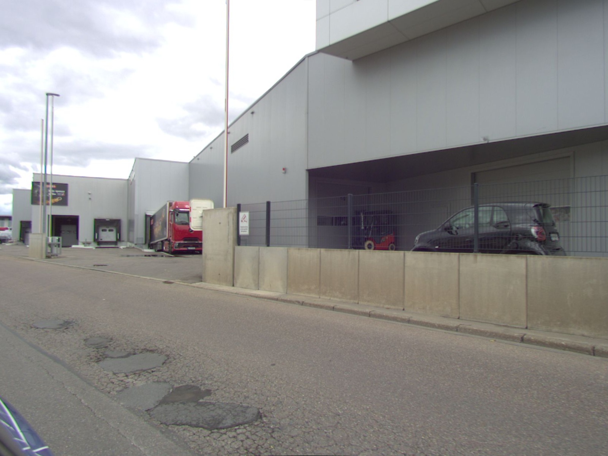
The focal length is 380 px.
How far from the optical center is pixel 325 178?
65.0 feet

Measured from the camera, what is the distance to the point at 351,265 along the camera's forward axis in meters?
7.62

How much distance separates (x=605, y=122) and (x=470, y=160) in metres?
6.18

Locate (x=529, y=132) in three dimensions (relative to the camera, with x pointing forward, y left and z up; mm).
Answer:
(11391, -6850, 2810)

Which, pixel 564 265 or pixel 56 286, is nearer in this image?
pixel 564 265

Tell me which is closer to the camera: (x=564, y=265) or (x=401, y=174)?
(x=564, y=265)

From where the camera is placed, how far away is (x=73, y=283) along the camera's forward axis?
10668mm

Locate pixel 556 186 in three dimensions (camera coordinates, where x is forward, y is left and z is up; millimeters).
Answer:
(13364, -8998, 1440)

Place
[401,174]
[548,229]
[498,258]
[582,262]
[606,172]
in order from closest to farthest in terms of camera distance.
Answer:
[582,262], [498,258], [548,229], [606,172], [401,174]

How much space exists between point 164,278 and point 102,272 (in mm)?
3550

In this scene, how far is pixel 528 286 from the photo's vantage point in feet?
18.1

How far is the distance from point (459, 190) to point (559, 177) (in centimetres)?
412

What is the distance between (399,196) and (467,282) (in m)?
14.7

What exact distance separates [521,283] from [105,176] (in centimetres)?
5973

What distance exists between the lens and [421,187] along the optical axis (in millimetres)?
18866

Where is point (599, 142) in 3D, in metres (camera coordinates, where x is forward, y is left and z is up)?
(11.92, -9.43, 2.64)

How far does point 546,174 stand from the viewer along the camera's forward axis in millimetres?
13603

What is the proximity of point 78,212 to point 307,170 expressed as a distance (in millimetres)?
48374

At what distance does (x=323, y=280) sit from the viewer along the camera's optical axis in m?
8.05

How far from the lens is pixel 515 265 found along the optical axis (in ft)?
18.4

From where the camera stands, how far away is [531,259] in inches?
217

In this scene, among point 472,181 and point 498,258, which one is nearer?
point 498,258

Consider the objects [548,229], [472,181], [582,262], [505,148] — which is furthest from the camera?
[472,181]
